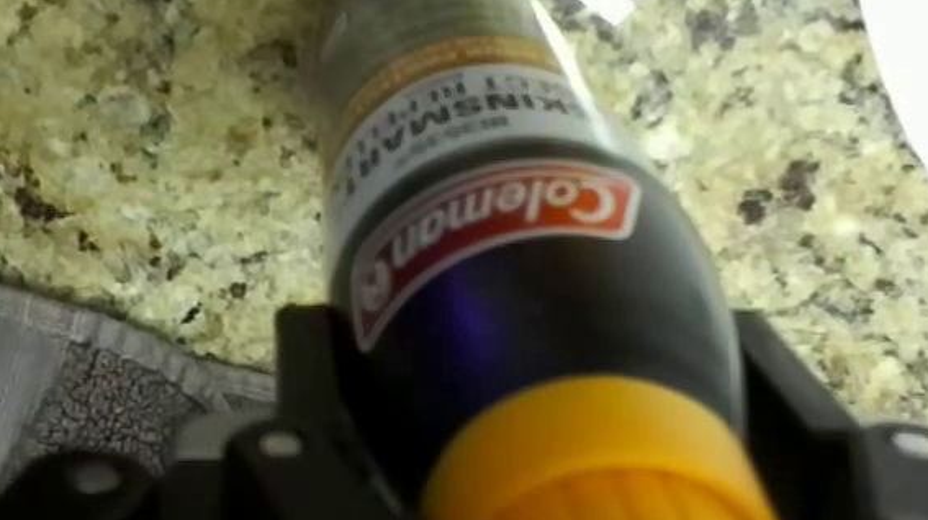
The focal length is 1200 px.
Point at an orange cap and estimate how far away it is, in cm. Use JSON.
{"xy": [596, 504], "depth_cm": 11.0}
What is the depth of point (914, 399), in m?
0.317
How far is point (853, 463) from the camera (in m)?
0.123
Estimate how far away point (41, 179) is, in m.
0.292
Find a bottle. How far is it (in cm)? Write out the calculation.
Pixel: (516, 262)
Opposite edges: (362, 367), (709, 261)
Size in the image = √((709 − 362)² + (367 − 261)²) = 363 px
Physical size ≈ 4.4 cm
Depth = focal length × physical size / size in the image = 1200 × 4.4 / 363 = 14.5 cm
